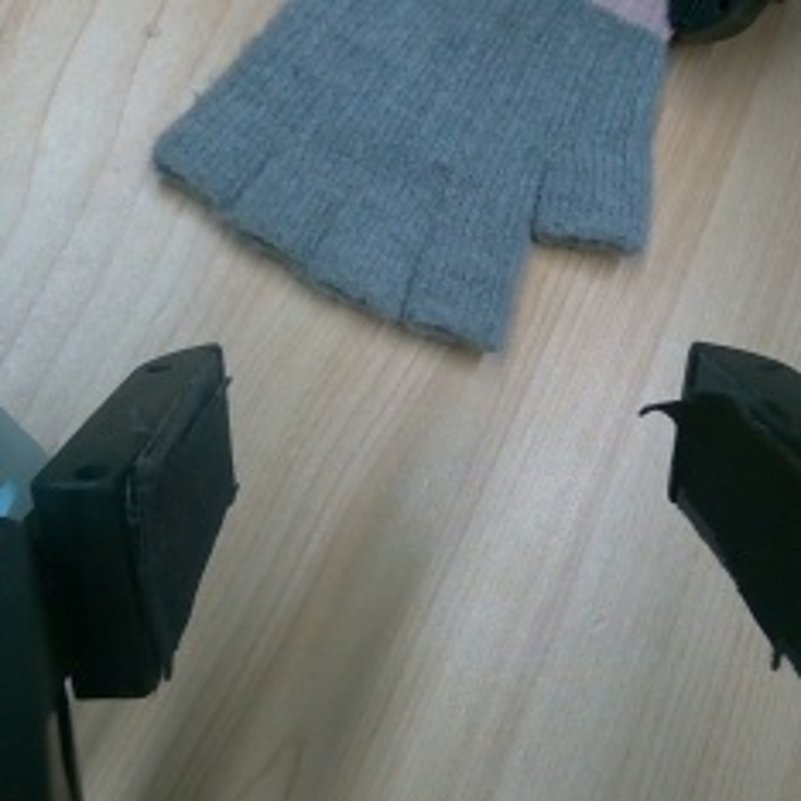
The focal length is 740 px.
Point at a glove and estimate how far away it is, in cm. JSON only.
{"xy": [415, 131], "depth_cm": 18.3}
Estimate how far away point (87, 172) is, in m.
0.174
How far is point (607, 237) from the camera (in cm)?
18.3
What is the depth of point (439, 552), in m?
0.163
